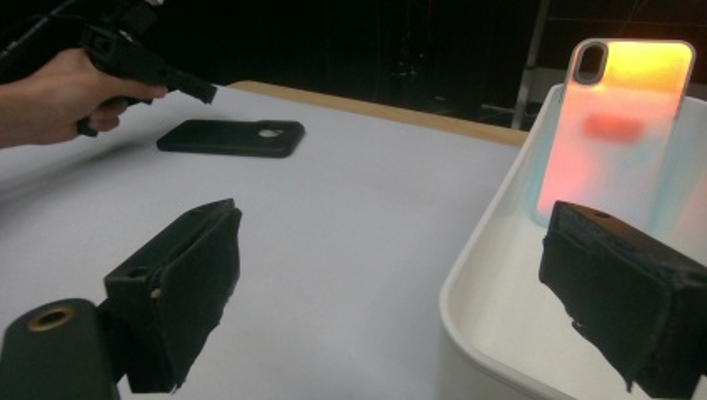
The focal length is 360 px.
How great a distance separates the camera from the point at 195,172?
0.379 m

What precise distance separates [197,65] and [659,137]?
1.435 meters

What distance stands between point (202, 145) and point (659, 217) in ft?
1.407

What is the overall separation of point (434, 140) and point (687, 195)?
23.1cm

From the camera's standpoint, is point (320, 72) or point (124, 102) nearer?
point (124, 102)

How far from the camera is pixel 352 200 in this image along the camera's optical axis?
326 millimetres

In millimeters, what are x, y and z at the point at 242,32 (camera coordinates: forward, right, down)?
(1490, -455, -689)

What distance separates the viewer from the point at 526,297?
0.749 ft

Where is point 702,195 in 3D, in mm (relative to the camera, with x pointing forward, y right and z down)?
(229, 222, -2)

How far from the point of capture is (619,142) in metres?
0.267

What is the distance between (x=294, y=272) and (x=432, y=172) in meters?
0.180

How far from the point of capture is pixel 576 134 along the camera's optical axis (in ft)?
0.904

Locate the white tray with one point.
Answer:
[491,275]

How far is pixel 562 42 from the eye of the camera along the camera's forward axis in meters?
1.471

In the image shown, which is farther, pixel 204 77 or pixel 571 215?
pixel 204 77

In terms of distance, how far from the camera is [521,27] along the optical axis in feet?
5.034

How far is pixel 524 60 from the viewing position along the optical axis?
5.337 ft

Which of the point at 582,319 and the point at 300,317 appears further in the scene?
the point at 300,317
